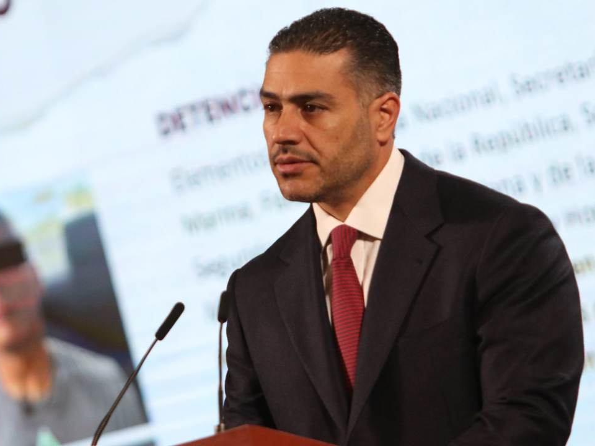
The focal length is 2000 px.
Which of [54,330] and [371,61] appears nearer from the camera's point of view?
[371,61]

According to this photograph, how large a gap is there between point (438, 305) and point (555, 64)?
3427 millimetres

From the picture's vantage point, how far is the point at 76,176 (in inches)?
356

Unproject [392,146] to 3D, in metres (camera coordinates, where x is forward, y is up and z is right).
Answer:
(4.62, 0.18, 0.22)

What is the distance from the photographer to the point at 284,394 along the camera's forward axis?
445 centimetres

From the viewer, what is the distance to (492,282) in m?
4.07

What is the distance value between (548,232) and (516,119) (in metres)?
3.38

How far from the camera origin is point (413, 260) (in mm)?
4260

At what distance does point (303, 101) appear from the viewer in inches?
171

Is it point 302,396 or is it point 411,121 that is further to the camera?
point 411,121

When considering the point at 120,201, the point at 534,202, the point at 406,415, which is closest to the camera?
the point at 406,415

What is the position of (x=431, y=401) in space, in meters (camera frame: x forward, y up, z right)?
(4.14, -0.37, 0.28)

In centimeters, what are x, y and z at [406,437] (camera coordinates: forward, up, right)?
(415, -45, 23)

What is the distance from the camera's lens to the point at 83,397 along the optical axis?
9.09 metres

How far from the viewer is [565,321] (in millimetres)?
4040

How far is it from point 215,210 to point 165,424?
3.26 feet

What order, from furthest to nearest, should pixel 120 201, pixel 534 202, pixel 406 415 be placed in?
pixel 120 201
pixel 534 202
pixel 406 415

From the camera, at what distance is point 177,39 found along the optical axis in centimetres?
872

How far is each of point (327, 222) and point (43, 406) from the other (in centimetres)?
482

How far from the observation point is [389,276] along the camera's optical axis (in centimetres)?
427

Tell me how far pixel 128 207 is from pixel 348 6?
1.51 m

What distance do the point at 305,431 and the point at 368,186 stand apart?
57cm

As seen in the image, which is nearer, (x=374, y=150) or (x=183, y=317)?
(x=374, y=150)
